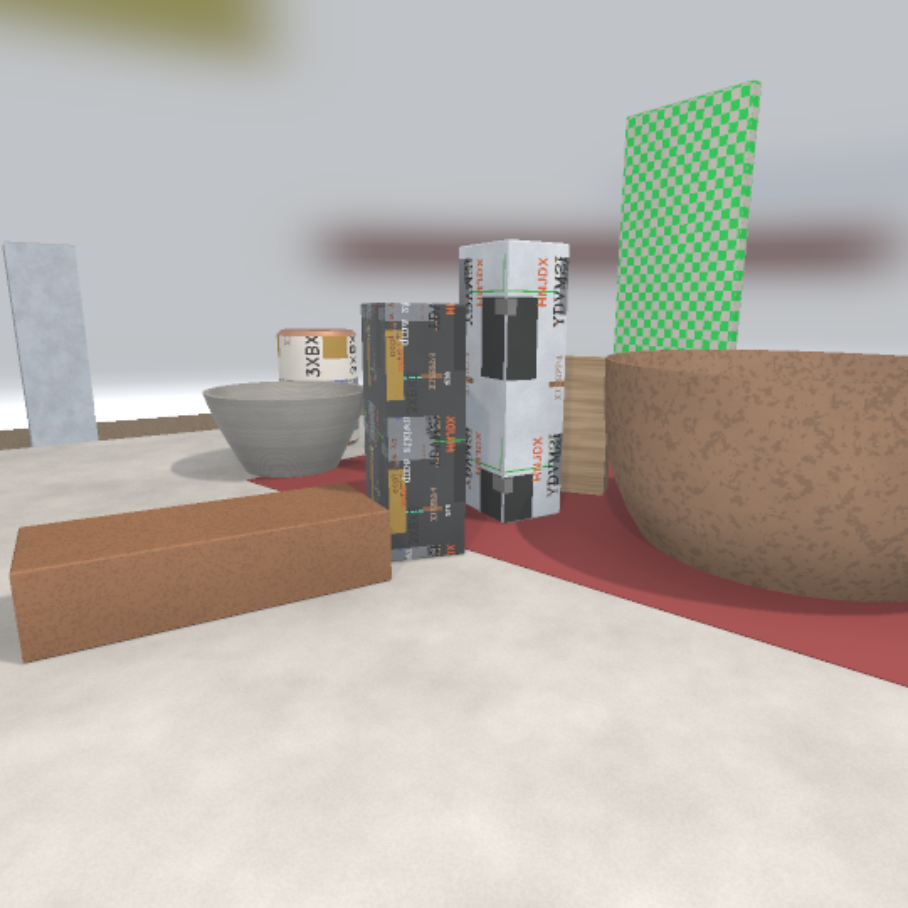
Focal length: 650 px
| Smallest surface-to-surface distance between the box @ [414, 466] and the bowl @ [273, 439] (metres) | 0.08 |
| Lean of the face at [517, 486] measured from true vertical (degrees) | 0 |
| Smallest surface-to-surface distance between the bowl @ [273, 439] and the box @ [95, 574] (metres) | 0.14 |
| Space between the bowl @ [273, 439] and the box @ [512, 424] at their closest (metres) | 0.11 |
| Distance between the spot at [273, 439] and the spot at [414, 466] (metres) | 0.19 |
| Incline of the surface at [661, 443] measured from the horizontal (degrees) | 84 |
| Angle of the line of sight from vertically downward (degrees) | 77 |
